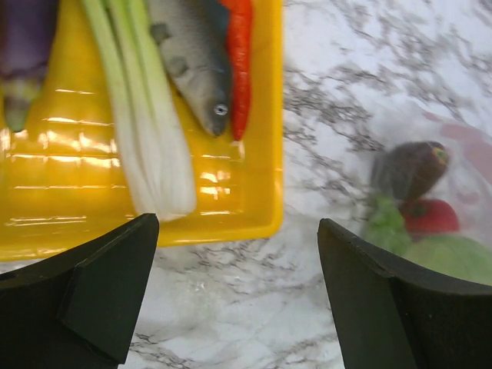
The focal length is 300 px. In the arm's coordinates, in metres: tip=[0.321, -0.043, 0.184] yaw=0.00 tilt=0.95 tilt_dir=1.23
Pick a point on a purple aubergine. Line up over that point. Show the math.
Purple aubergine: pixel (28, 21)
Going straight down, the gripper lands at: (180, 210)
Offset right in the image: about -0.111 m
Offset up in the image: about 0.143 m
Image right, in the arm's axes = (cos(yaw), sin(yaw)) = (cos(0.00), sin(0.00)) = (1.000, 0.000)
Image up, in the arm's axes = (-sin(yaw), cos(yaw)) = (0.000, 1.000)
Move = offset right * image right + offset up * image up = -0.111 * (1.000, 0.000) + 0.143 * (0.000, 1.000) = (-0.111, 0.143) m
Goal = tip + move = (0.321, -0.043) + (-0.111, 0.143) = (0.210, 0.100) m
Length of the move = sqrt((-0.111)^2 + 0.143^2) = 0.181 m
Lined up before the move (within 0.02 m)? 0.181 >= 0.02, so no
